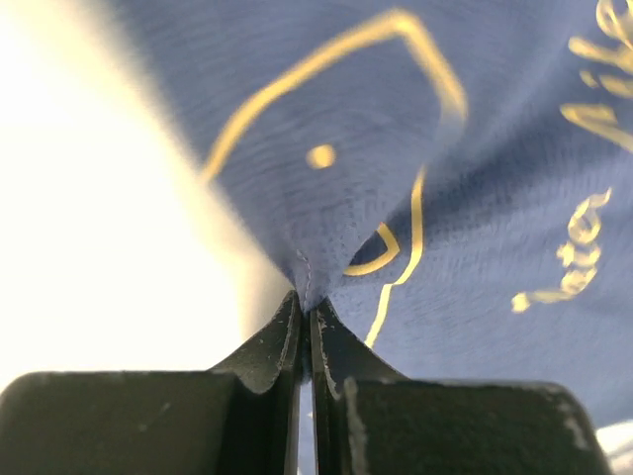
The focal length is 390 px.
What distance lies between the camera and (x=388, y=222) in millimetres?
155

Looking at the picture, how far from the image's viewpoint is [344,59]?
12.2cm

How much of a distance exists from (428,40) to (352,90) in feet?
0.094

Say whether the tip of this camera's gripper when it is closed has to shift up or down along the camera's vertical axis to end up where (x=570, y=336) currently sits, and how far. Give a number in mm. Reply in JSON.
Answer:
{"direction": "down", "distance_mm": 35}

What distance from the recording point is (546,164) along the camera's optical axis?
15.0 cm

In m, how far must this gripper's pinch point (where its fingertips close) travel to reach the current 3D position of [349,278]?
0.021

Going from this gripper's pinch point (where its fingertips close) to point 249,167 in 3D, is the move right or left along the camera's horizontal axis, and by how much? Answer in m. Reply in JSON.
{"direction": "left", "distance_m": 0.019}

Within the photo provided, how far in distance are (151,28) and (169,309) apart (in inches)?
3.95

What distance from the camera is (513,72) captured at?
13.1 cm

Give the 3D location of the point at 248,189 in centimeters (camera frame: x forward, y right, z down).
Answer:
(13.5, -2.4, -1.8)

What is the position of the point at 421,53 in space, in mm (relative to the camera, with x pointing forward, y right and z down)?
(126, 34, -61)

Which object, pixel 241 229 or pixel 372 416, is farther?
pixel 241 229

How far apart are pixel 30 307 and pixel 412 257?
149mm

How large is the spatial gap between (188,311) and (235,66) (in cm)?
9.5

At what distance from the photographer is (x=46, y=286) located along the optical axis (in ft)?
0.457

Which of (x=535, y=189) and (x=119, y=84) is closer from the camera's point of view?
(x=119, y=84)

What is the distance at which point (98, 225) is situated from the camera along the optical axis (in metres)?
0.131

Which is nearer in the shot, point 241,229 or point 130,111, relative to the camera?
point 130,111

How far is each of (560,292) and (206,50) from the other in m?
0.199

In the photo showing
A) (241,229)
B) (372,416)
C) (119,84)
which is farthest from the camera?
(241,229)

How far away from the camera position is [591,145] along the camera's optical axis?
149mm

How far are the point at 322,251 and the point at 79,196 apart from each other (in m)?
0.084

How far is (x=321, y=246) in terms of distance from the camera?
0.144 meters

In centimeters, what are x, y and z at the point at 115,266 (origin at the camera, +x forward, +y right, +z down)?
(14.0, -7.3, 0.9)

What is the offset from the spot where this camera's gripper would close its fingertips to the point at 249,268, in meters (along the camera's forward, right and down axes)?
(0.003, -0.022, -0.009)

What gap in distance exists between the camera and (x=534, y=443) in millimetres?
30

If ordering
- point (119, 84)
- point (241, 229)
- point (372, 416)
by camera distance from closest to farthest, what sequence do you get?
point (372, 416)
point (119, 84)
point (241, 229)
